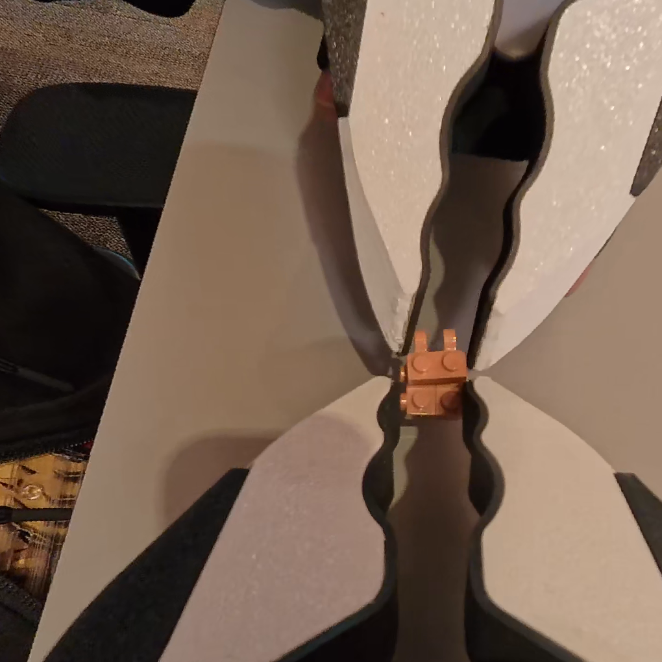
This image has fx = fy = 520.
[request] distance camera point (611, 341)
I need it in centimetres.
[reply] 17.5
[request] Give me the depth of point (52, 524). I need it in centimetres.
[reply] 19.0
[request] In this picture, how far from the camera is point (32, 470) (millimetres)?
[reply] 197
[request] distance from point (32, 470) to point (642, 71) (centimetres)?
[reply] 21.5
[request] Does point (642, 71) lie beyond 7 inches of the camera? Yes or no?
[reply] No.
